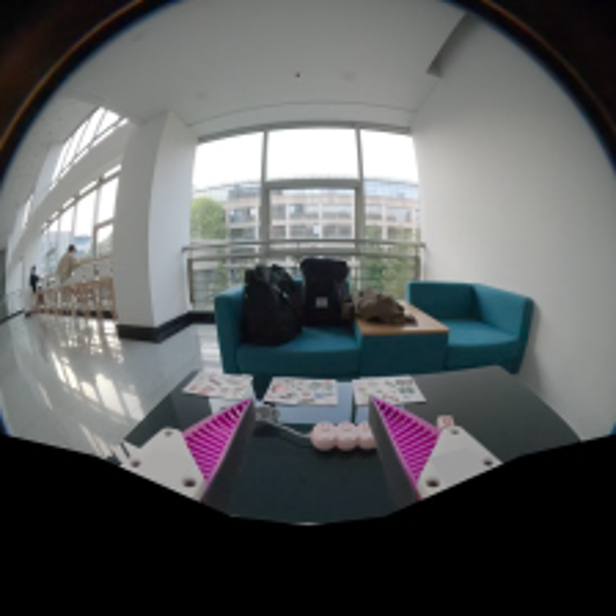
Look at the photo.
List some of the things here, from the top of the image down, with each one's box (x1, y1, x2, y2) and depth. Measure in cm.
1. black backpack: [300, 258, 349, 324]; 150.9 cm
2. black backpack: [242, 264, 302, 346]; 112.4 cm
3. teal sofa: [407, 280, 534, 374]; 133.2 cm
4. teal sofa: [214, 286, 360, 382]; 109.8 cm
5. brown bag: [352, 289, 415, 324]; 115.3 cm
6. wooden side table: [355, 302, 448, 377]; 105.2 cm
7. sticker sheet: [184, 371, 253, 402]; 71.5 cm
8. sticker sheet: [352, 377, 426, 407]; 68.1 cm
9. sticker sheet: [264, 377, 338, 404]; 70.6 cm
10. small pink object: [437, 415, 454, 429]; 45.7 cm
11. pink ball object: [311, 421, 338, 451]; 45.1 cm
12. pink ball object: [336, 421, 360, 451]; 44.4 cm
13. pink ball object: [358, 421, 377, 448]; 43.3 cm

